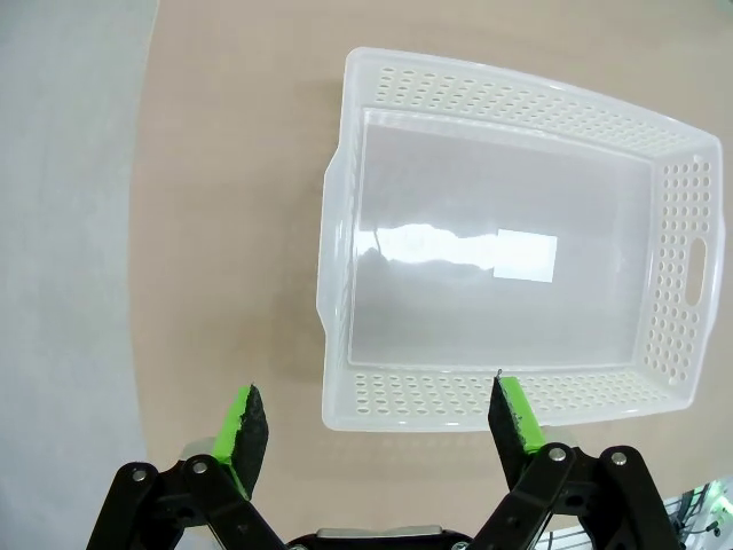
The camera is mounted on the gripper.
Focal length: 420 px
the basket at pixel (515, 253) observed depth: 0.30 m.
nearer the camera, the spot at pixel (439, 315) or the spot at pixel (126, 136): The spot at pixel (439, 315).
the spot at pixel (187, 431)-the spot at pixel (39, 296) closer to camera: The spot at pixel (187, 431).
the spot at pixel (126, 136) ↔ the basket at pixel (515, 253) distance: 1.11 m.
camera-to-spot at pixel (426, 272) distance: 0.30 m.
